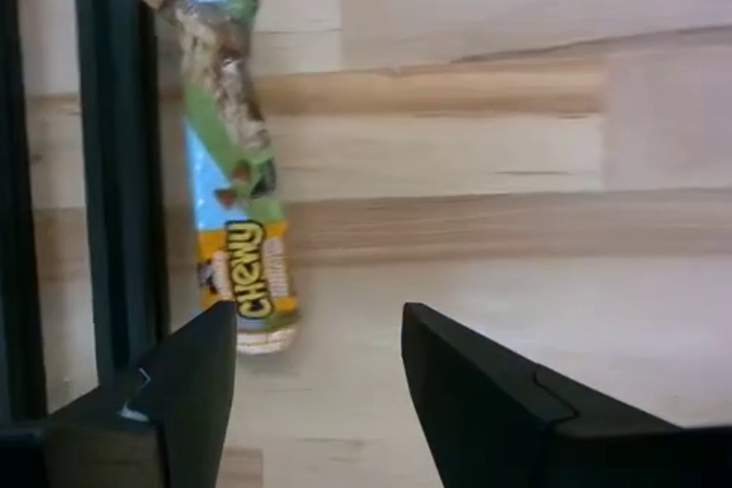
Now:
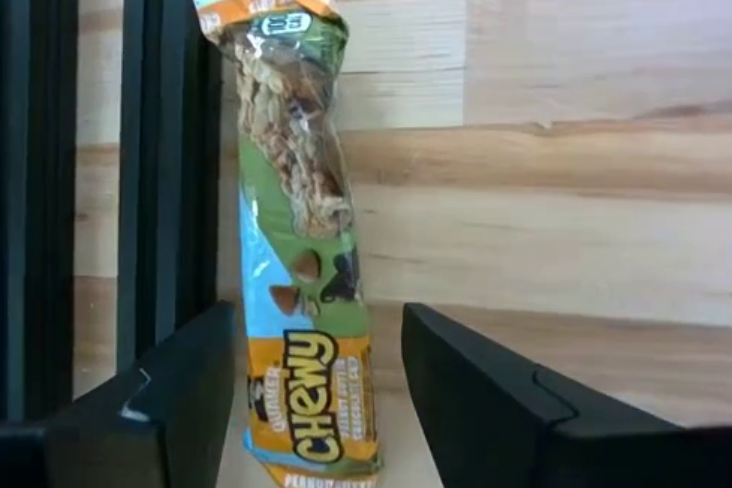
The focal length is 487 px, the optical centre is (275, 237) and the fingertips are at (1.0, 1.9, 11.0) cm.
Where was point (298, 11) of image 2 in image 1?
out of view
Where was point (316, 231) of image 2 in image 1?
[245, 146]
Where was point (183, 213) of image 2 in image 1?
[137, 143]
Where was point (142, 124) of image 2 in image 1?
[99, 74]
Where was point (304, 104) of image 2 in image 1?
[231, 53]
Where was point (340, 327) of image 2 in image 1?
[266, 215]
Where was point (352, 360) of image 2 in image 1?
[276, 239]
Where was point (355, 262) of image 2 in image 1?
[273, 170]
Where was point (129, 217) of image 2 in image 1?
[93, 152]
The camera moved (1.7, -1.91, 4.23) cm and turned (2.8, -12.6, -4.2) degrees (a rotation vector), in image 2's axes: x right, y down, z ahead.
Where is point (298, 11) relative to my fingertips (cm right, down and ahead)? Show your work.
Match in image 1: out of view, so can't triangulate
Depth by eye ≈ 11.1 cm
Right of the camera = (x − centre x) × depth ÷ focal length = (298 − 275) × 11.1 ÷ 487 = 0.5 cm
Down from the camera = (y − centre y) × depth ÷ focal length = (11 − 237) × 11.1 ÷ 487 = -5.2 cm
Offset = (right, down, depth) − fingertips = (0.5, -5.2, 11.1) − (1.0, 1.9, 11.0) = (-0.5, -7.1, 0.1) cm
Between the fingers? no
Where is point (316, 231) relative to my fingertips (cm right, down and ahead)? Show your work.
Match in image 1: (245, 146)
Lens distortion: small
Corrected for the turn = (245, 146) rotated by (-2.8, 12.6, 4.2) degrees = (358, 172)
Shift in y = 172 − 231 = -59 px
Pixels from centre = 172 − 237 = -65 px
Depth = (focal length × move down − pixels from centre × move ahead) ÷ shift = (487 × (-1.91) − (-65) × 4.23) ÷ (-59) = (-930.17 − (-274.95)) ÷ (-59) = -655.22 ÷ (-59) = 11.1 cm
Right of the camera = (x − centre x) × depth ÷ focal length = (316 − 275) × 11.1 ÷ 487 = 0.9 cm
Down from the camera = (y − centre y) × depth ÷ focal length = (231 − 237) × 11.1 ÷ 487 = -0.1 cm
Offset = (right, down, depth) − fingertips = (0.9, -0.1, 11.1) − (1.0, 1.9, 11.0) = (-0.1, -2.0, 0.1) cm
Between the fingers? no
